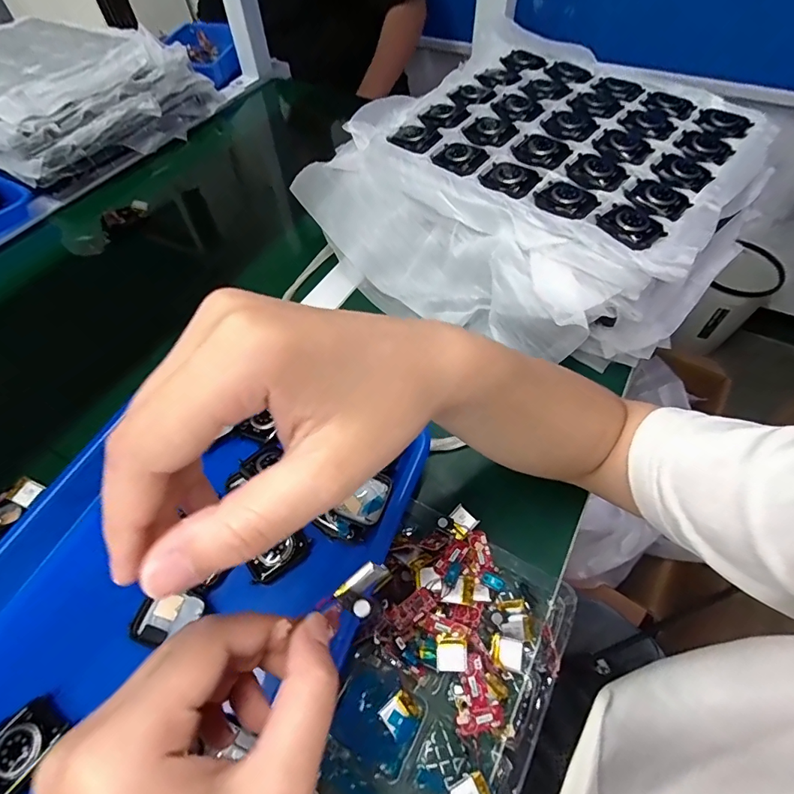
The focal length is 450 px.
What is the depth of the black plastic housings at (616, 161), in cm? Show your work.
Edges: (387, 139), (754, 121)
Physical span ≈ 33.5 cm
Apparent span = √((754 - 387)² + (139 - 121)²) = 367 px
Depth = focal length · physical span / apparent span = 450 · 33.5 / 367 = 41.1 cm
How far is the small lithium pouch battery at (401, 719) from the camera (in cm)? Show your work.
Edges: (388, 700), (415, 734)
Physical span ≈ 2.6 cm
Apparent span = √((415 - 388)² + (734 - 700)²) = 43 px
Depth = focal length · physical span / apparent span = 450 · 2.6 / 43 = 27.2 cm
